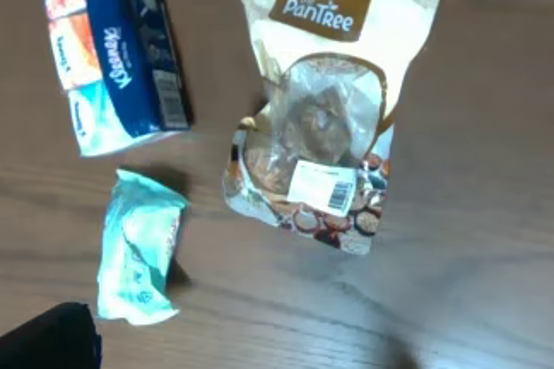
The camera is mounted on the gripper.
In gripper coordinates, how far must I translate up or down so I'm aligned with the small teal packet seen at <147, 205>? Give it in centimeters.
down: 16.0 centimeters
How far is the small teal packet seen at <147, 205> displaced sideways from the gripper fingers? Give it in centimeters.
left: 14.1 centimeters
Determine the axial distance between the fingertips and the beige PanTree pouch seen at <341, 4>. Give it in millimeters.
321 millimeters
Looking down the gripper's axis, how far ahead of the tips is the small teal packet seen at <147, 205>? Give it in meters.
0.287 meters
